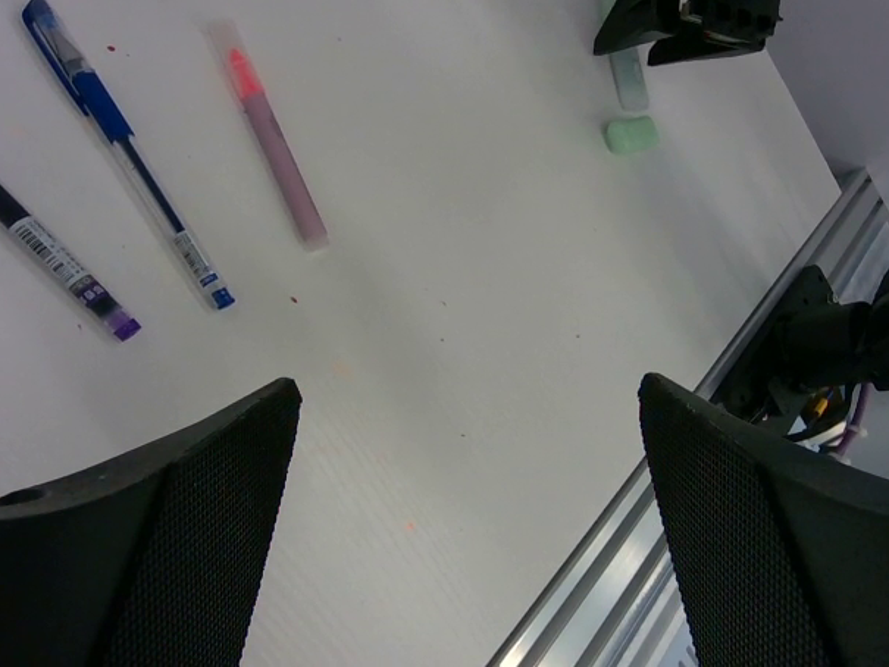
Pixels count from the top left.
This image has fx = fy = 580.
The left-right offset of the blue pen at 83,83 with respect to the end effector is 16 centimetres to the left.
The lateral offset of the pink pen at 246,83 from the gripper fingertips is 11 centimetres to the left.
Depth-wise, along the approach, the pink pen at 246,83 lies in front of the fingers by 19 centimetres.
To be level with the blue pen at 83,83, the gripper must still advance 15 centimetres.
